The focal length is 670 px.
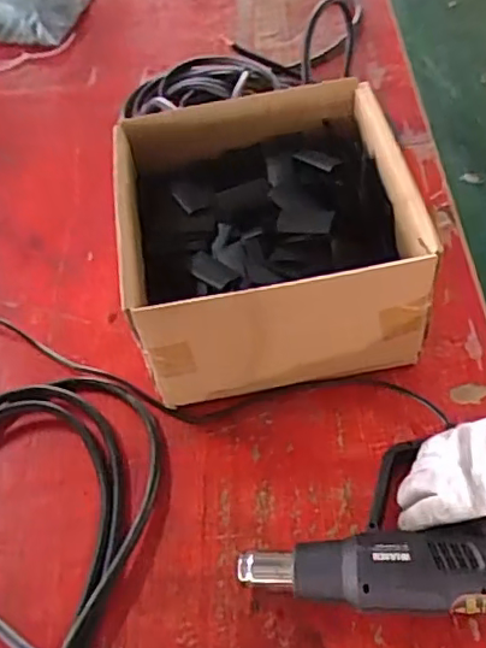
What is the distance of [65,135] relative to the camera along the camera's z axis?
3.873ft

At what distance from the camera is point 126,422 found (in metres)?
0.76

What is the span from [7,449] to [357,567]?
0.41 metres

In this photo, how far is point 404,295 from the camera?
2.206ft

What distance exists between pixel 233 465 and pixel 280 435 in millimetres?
62

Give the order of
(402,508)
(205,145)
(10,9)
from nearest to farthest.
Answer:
(402,508) → (205,145) → (10,9)

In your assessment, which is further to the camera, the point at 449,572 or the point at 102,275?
the point at 102,275

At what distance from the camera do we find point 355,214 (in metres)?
0.78

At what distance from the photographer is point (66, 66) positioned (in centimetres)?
119.9

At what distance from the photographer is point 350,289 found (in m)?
0.65

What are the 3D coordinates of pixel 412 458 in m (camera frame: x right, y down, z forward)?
(0.171, 0.136, 0.672)

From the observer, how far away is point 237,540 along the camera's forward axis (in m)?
0.68

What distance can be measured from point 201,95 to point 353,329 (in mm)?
555

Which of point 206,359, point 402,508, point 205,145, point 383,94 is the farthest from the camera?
point 383,94

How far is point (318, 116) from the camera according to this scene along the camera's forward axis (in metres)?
0.84

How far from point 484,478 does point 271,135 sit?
493 mm

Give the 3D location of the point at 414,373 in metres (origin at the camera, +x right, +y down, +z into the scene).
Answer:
(0.199, 0.058, 0.776)

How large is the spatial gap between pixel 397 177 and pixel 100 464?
1.470 ft

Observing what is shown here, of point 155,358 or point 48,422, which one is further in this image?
point 48,422

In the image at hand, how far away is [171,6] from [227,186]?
2.038ft

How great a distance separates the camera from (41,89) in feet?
3.89

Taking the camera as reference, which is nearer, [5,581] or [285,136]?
[5,581]

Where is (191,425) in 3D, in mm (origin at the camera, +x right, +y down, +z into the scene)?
(-58, 116, 762)
